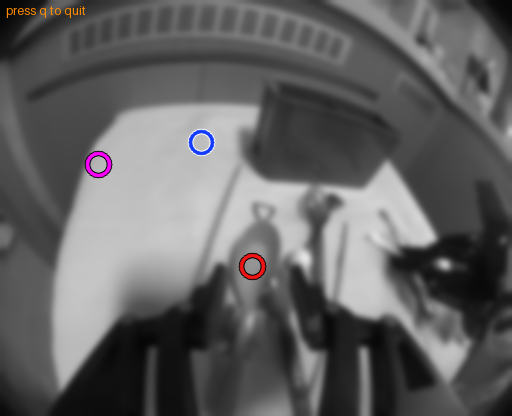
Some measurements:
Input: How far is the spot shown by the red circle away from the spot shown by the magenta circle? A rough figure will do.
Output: 24 cm
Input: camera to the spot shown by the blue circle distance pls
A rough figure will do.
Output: 26 cm
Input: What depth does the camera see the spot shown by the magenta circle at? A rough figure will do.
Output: 20 cm
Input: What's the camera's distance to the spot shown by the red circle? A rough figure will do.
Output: 15 cm
